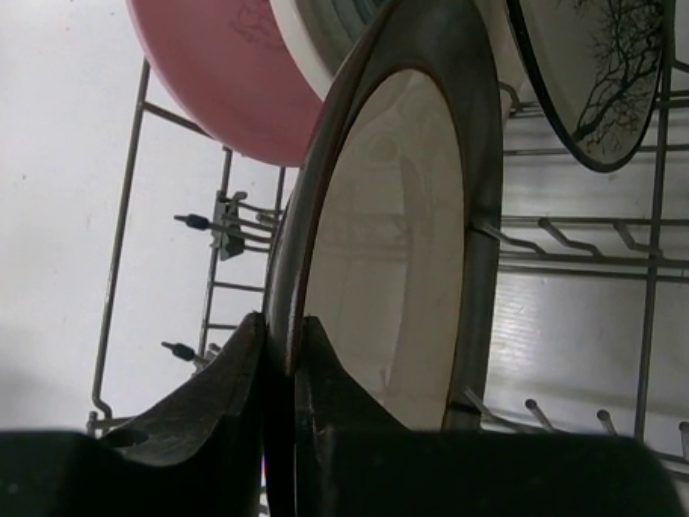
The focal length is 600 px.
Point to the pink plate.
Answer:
[206,29]

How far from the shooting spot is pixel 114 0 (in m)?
0.620

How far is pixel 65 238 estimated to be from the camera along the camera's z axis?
616 millimetres

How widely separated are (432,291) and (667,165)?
18.6 cm

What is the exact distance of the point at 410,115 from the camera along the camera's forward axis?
0.205m

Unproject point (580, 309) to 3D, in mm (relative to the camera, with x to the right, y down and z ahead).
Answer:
(138, 29, 355)

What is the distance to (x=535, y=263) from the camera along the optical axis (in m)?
0.369

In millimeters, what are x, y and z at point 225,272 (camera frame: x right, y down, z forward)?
(-100, 12, 497)

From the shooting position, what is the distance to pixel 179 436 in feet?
0.240

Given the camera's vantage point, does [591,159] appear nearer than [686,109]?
Yes

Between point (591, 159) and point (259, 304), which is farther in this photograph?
point (259, 304)

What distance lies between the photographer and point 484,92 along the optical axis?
0.787 feet

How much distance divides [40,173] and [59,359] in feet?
0.711

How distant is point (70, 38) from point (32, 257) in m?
0.254

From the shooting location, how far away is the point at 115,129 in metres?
0.594

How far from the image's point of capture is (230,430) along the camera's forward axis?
0.252 ft

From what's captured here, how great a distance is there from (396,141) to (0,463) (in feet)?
0.592
